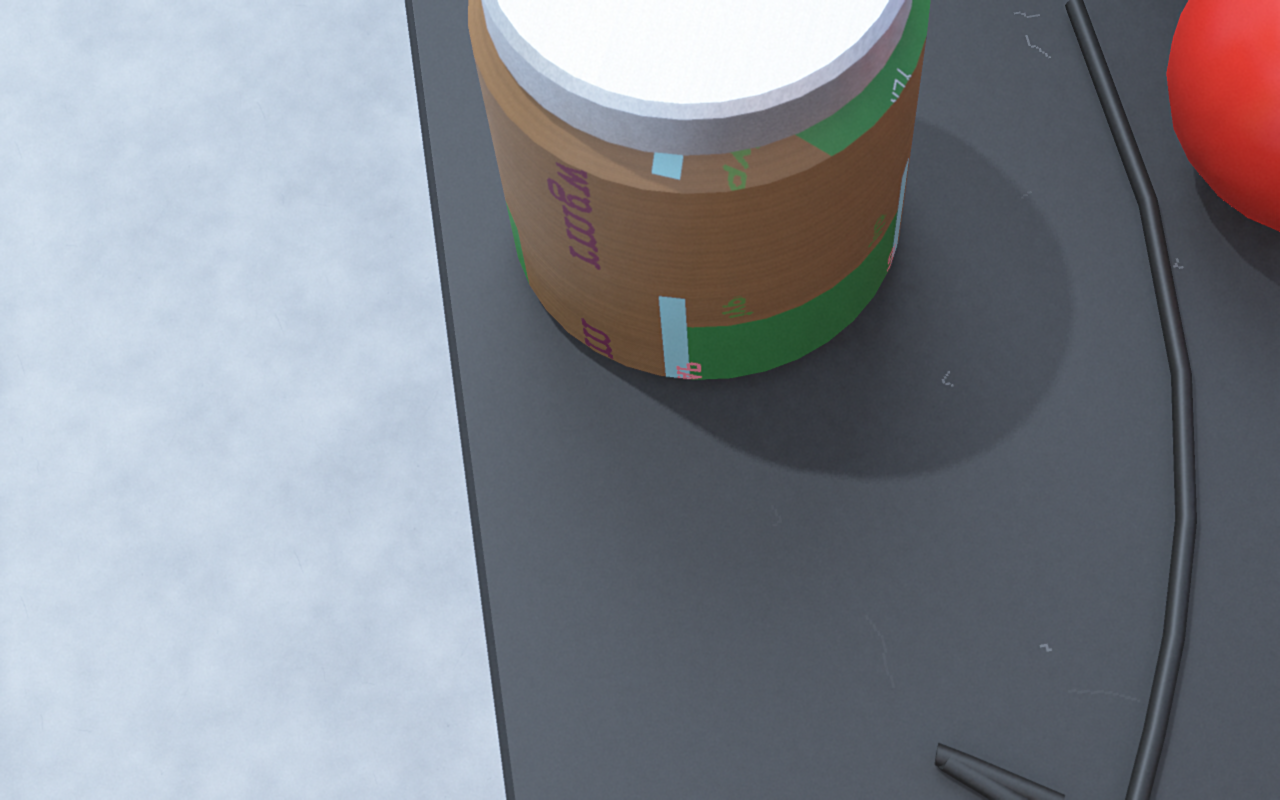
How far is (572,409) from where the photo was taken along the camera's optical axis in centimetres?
40.8

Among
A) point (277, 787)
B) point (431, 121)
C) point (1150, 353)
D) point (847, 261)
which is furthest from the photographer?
point (277, 787)

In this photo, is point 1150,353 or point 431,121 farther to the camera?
point 431,121

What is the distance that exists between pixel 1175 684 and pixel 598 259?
140mm

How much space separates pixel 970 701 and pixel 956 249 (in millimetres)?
104

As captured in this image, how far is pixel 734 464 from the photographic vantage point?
40.1cm

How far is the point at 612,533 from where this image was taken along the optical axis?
395 millimetres

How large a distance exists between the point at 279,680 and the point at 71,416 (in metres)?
0.251

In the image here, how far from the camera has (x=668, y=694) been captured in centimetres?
37.9

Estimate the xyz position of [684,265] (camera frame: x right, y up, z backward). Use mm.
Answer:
(8, 26, -360)

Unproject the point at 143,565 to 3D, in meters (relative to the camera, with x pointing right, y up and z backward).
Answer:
(-0.329, -0.110, -1.256)

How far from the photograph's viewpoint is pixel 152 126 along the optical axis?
141.1 centimetres

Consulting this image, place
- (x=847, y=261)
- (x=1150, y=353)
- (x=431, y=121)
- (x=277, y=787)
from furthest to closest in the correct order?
(x=277, y=787)
(x=431, y=121)
(x=1150, y=353)
(x=847, y=261)

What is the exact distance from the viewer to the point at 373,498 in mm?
1269

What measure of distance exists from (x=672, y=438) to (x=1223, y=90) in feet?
0.436

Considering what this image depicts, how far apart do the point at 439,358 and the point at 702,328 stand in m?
0.943

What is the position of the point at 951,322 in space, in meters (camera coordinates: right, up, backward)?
(0.068, 0.017, -0.413)

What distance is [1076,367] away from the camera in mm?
406

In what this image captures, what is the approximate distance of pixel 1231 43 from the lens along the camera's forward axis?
37.8 cm

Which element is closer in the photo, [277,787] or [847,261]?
[847,261]

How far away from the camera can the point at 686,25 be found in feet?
1.076
